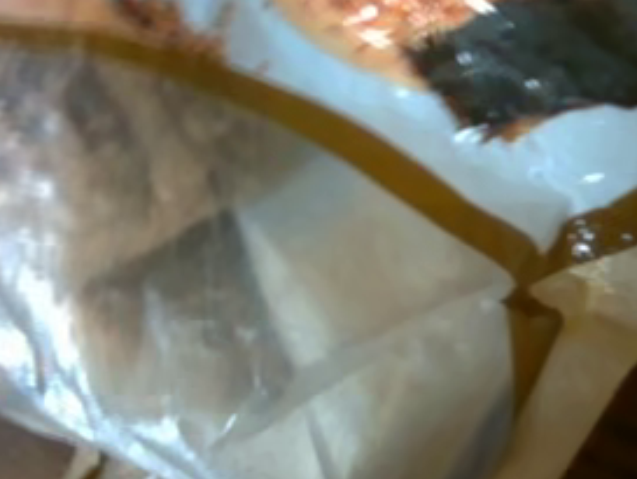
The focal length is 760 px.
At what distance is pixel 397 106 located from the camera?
79 millimetres

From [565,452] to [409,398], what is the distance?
2.6 centimetres

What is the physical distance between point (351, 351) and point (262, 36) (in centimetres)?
3.5

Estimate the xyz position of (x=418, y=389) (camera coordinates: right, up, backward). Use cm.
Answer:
(1.1, -1.6, -7.9)

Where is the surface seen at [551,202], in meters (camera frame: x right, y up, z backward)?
(0.024, 0.004, -0.075)

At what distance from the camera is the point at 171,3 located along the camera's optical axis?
0.090 meters

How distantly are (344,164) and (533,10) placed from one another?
2.6 cm

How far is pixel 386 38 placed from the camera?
0.077m

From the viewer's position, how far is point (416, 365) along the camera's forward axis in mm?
79

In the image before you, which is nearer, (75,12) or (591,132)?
(591,132)

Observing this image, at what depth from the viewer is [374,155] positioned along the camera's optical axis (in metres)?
0.082

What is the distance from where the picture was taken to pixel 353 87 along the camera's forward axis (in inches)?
3.18

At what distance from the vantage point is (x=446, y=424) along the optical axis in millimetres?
79

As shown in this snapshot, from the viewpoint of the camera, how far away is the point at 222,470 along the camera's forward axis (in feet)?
0.284

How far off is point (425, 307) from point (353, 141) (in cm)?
2.0

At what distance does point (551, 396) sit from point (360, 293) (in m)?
0.025

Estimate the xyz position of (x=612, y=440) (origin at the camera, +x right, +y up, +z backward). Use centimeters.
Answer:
(3.6, -2.4, -8.7)

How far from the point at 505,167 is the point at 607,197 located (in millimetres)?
11

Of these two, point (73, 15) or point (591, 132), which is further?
point (73, 15)

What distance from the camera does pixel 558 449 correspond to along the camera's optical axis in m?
0.089
